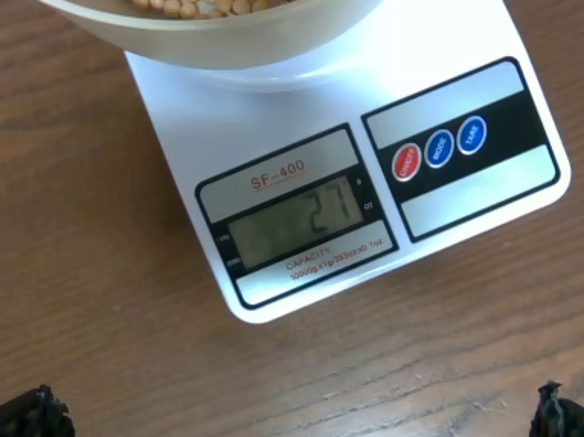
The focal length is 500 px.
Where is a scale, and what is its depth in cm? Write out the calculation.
Pixel: (362, 151)
Opposite edges: (180, 194), (528, 58)
Size in the image = sqrt((528 - 180)^2 + (194 - 58)^2) = 374 px
True size: about 15.0 cm
Distance = focal length * true size / size in the image = 500 * 15.0 / 374 = 20.1 cm
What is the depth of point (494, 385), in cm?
20.9
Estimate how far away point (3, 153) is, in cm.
22.4
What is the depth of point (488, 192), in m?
0.200
